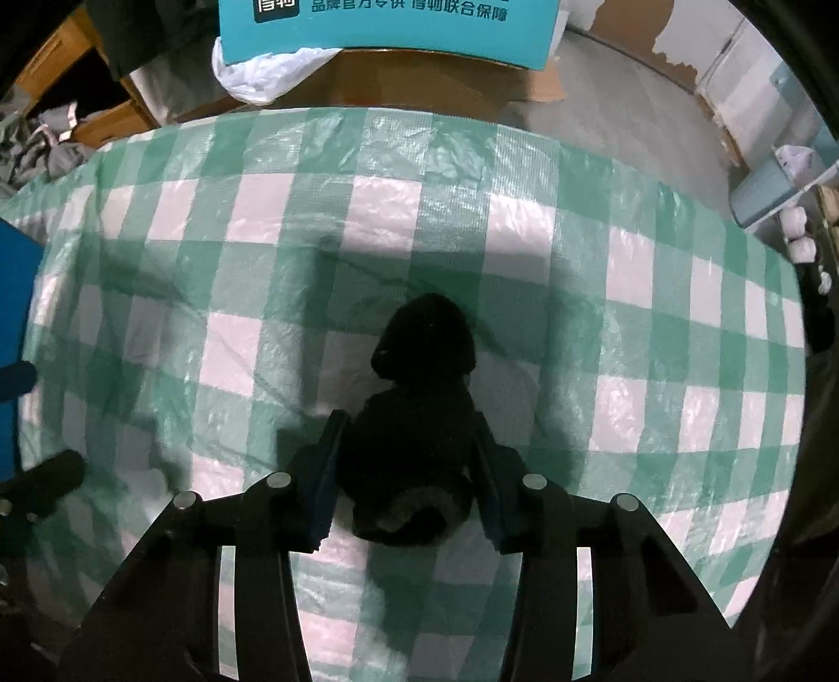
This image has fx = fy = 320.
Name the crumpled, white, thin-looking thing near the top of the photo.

A plastic bag

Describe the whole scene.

A black two-fingered gripper is closed around a dark, soft-looking object above a table with a shiny green-and-white checked cover. Beyond the table are a teal box with Chinese writing, a white plastic bag and a grey floor. The room looks cluttered, with a wooden drawer unit and clothes at the left and a bin at the right.

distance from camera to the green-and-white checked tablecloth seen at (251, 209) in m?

0.131 m

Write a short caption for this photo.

Robot gripper holding a dark, soft object

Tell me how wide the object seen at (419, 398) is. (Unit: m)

0.039 m

